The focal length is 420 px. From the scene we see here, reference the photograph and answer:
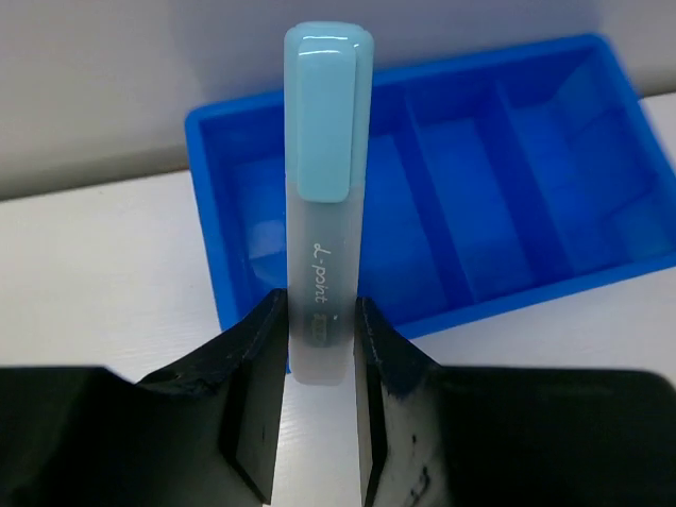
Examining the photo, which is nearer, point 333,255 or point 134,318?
point 333,255

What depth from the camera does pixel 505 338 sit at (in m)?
0.353

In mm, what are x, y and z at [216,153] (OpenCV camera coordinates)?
(-100, -82, 344)

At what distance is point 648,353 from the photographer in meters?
0.356

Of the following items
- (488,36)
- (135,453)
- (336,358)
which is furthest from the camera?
(488,36)

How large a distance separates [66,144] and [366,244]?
0.258 meters

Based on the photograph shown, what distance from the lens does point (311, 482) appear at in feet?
1.036

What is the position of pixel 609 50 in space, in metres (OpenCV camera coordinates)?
(0.221, -0.165, 0.337)

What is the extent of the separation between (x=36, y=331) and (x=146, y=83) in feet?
0.715

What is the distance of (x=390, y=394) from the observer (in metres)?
0.063

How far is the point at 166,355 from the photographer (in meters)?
0.336

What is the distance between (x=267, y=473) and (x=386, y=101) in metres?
0.300

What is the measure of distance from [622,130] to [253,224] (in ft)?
1.031

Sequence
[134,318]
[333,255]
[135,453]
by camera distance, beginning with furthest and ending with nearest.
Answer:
[134,318] > [333,255] > [135,453]

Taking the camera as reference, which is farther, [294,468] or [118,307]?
[118,307]

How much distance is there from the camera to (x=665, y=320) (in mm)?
365

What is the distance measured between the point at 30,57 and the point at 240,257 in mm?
183

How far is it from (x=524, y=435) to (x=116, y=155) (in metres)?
0.406

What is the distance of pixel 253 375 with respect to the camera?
0.087m

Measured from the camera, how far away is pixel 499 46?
335mm

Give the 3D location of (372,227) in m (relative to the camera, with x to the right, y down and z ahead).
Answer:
(0.030, -0.022, 0.369)

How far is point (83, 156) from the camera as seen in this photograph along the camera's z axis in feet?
1.160
